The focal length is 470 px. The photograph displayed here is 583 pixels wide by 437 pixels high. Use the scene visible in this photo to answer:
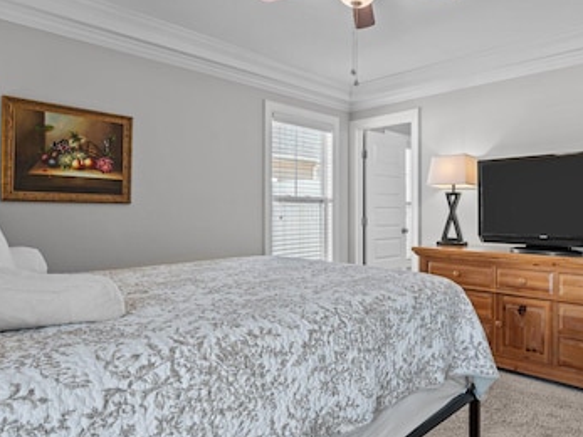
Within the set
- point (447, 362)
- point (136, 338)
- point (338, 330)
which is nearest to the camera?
point (136, 338)

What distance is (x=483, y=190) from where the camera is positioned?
3806 mm

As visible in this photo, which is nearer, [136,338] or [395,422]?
[136,338]

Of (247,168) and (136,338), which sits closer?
(136,338)

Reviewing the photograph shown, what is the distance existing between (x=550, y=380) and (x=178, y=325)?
2.87m

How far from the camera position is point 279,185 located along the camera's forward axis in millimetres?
4528

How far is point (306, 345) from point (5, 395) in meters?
0.73

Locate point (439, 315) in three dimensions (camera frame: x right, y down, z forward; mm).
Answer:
(641, 416, 1942)

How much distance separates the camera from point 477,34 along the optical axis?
3.39 metres

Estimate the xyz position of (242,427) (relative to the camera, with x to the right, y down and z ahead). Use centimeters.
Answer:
(-11, 52, 121)

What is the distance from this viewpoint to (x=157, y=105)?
12.2 ft

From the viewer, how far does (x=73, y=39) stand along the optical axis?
3.31m

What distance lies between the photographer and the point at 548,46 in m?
3.39

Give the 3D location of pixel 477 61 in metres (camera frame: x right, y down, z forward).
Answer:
(1.62, -1.36, 3.84)

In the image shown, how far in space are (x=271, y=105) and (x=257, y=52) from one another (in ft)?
1.69

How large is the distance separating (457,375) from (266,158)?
2803 millimetres

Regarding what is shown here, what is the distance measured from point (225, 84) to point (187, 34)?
0.56m

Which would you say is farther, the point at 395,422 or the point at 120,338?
the point at 395,422

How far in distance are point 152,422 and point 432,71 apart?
3932mm

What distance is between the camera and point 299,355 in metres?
1.38

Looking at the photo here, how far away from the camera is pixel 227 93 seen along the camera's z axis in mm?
4116

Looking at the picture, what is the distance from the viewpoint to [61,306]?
1299mm

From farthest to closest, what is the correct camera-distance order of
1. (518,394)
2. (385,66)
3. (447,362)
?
(385,66) > (518,394) > (447,362)
